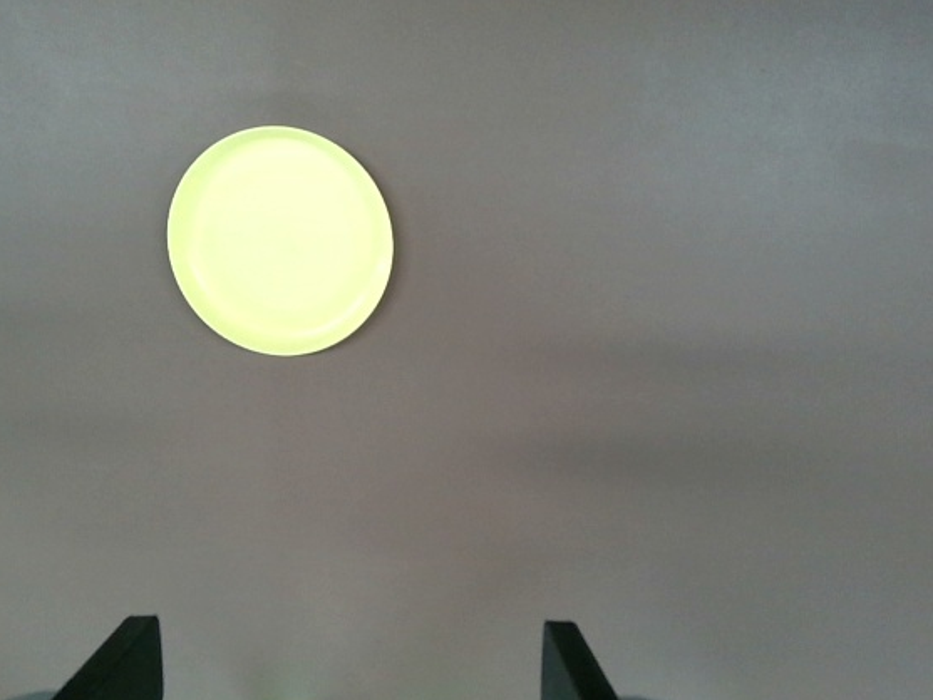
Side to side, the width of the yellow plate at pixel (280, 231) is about 18.6 centimetres.
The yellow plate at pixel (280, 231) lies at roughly 54.5 centimetres from the camera.
